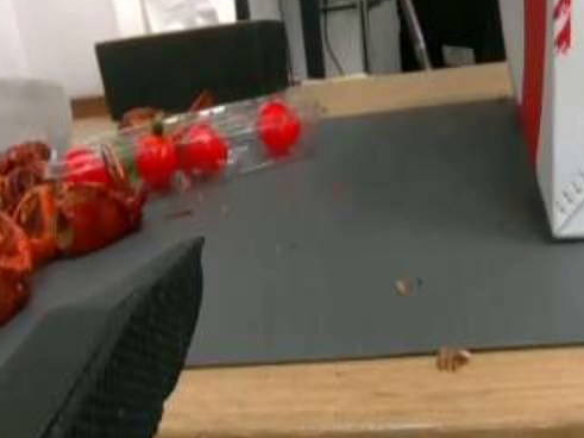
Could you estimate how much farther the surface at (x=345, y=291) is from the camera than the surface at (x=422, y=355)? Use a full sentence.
Compared with the surface at (x=422, y=355), the surface at (x=345, y=291) is farther from the lens by 55 millimeters.
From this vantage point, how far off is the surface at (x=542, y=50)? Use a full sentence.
From the viewpoint of this photo, the surface at (x=542, y=50) is 254 millimeters away.
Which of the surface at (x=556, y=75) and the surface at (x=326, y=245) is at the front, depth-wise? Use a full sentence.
Comparing the surface at (x=556, y=75) with the surface at (x=326, y=245), the nearer to the camera is the surface at (x=556, y=75).
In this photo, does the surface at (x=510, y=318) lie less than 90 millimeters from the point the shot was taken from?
No
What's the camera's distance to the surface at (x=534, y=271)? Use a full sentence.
The distance from the camera to the surface at (x=534, y=271) comes out to 239 millimeters.
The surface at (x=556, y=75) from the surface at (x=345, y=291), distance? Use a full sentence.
The 3D distance between the surface at (x=556, y=75) and the surface at (x=345, y=291) comes to 117 millimeters.
